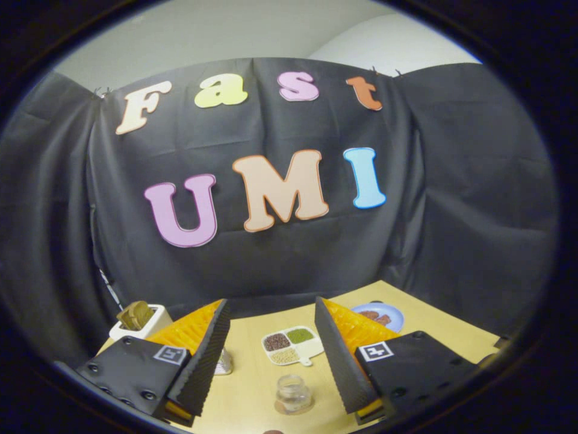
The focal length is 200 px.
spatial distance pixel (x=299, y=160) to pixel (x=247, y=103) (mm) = 374
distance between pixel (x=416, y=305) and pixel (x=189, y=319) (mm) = 699
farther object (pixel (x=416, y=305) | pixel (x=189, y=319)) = pixel (x=416, y=305)
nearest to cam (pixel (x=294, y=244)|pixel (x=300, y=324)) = pixel (x=300, y=324)
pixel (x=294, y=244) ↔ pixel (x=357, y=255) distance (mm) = 294
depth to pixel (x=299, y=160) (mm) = 751
